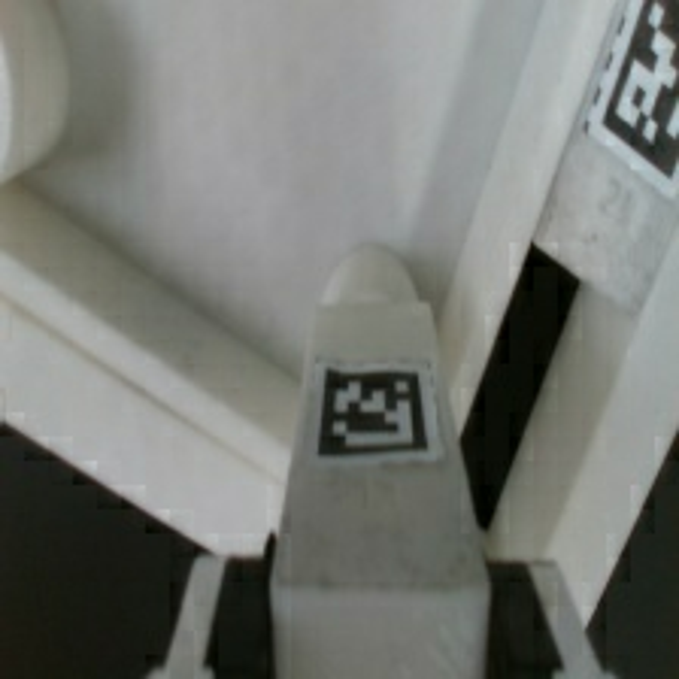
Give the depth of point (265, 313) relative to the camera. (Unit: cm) Looks like 15.3 cm.
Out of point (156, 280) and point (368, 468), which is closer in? Pretty sure it's point (368, 468).
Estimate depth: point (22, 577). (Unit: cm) The depth is 18.2 cm.
